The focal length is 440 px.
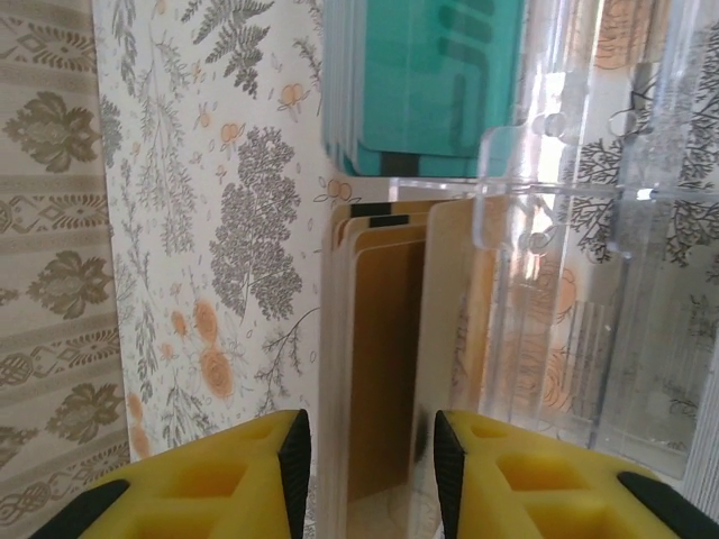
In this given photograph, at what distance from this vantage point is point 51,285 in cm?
40.8

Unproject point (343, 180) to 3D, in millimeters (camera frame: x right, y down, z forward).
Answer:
(-11, -48, 236)

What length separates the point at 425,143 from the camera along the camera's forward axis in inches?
3.63

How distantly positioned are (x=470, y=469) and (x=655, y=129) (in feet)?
0.476

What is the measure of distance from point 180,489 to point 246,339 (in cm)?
25.0

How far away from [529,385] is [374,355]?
0.418 ft

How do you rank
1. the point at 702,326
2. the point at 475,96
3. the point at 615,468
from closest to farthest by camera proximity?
1. the point at 615,468
2. the point at 475,96
3. the point at 702,326

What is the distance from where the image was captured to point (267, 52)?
252mm

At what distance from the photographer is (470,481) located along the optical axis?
6.5cm

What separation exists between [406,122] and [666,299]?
131mm

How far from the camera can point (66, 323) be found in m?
0.426

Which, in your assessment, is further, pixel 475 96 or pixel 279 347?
pixel 279 347

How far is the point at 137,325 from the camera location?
404mm

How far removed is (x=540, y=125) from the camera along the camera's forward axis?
17.3cm

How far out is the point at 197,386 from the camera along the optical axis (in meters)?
0.360

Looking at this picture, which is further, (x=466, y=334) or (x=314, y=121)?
(x=314, y=121)

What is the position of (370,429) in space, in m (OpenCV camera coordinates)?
(0.002, 0.036, 0.098)

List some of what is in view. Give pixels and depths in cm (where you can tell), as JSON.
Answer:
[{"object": "clear holder wall", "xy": [584, 280]}, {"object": "teal cards", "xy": [438, 80], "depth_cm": 9.1}]
